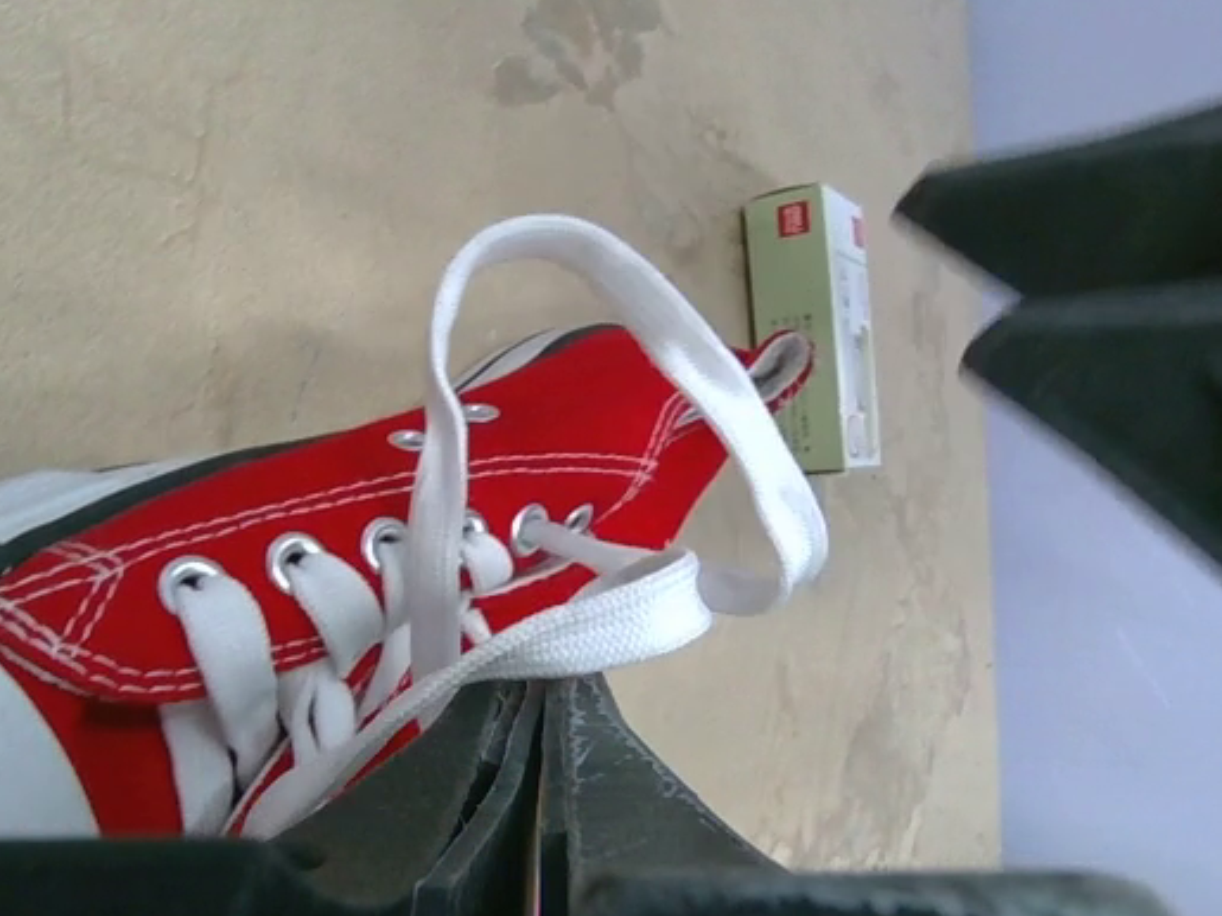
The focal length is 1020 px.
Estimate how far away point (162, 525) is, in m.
0.137
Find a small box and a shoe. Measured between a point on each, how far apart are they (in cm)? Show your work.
Small box: at (803, 221), depth ≈ 39.3 cm
Shoe: at (134, 649), depth ≈ 12.8 cm
Difference across the image ≈ 18.5 cm
Depth difference = 39.3 - 12.8 = 26.5 cm
Distance = sqrt(difference across the image^2 + depth difference^2) = sqrt(18.5^2 + 26.5^2) = 32.3 cm
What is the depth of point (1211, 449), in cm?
17.1
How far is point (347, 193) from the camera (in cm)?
23.0
